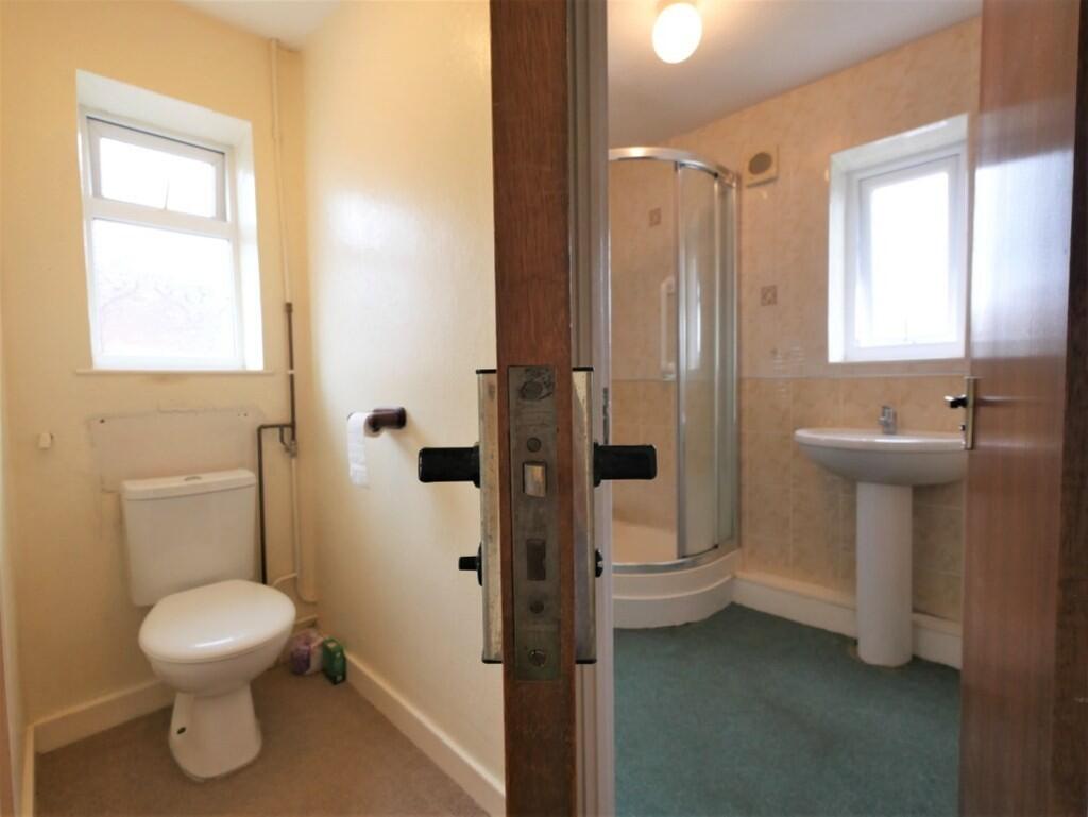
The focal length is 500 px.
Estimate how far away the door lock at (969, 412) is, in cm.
110.8
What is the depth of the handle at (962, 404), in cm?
110.8
